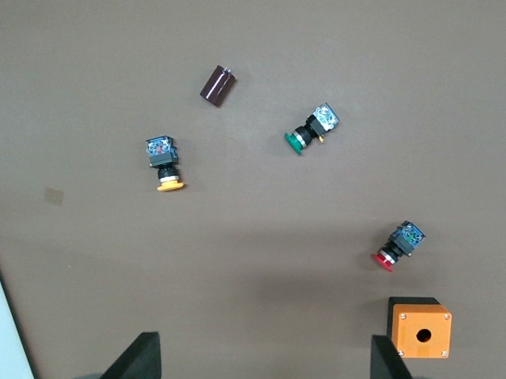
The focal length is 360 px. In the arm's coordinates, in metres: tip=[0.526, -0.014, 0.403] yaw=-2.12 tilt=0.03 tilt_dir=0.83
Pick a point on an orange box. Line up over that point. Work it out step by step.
Orange box: pixel (418, 322)
Spot straight below the gripper: (290, 221)
Error right in the image: about 0.187 m
Error up in the image: about -0.142 m
Image right, in the arm's axes = (cos(yaw), sin(yaw)) = (cos(-2.12), sin(-2.12)) = (-0.522, -0.853)
Image up, in the arm's axes = (-sin(yaw), cos(yaw)) = (0.853, -0.522)
Move = error right * image right + error up * image up = 0.187 * (-0.522, -0.853) + (-0.142) * (0.853, -0.522) = (-0.219, -0.085) m
New position = tip + move = (0.526, -0.014) + (-0.219, -0.085) = (0.307, -0.099) m
Distance to move = sqrt((-0.219)^2 + (-0.085)^2) = 0.235 m
Lined up before the move (within 0.02 m)? 0.235 >= 0.02, so no
